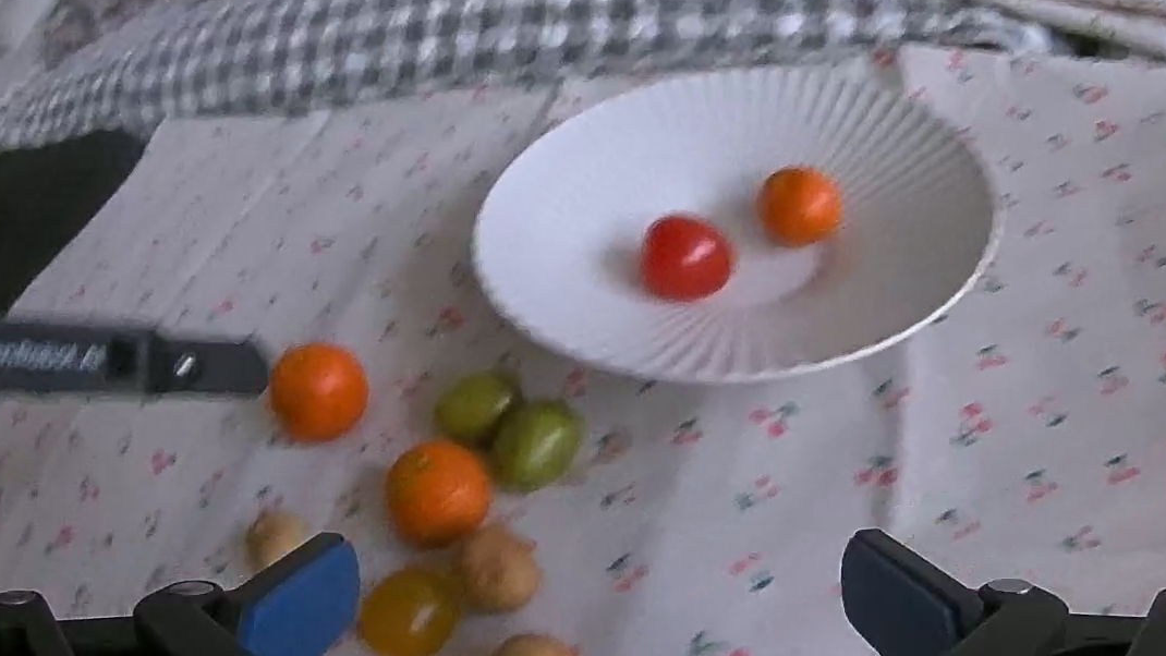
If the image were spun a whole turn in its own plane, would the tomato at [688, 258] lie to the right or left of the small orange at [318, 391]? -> Right
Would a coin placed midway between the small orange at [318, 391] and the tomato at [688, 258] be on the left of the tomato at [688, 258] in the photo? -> Yes
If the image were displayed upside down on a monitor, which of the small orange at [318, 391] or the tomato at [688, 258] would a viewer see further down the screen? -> The tomato
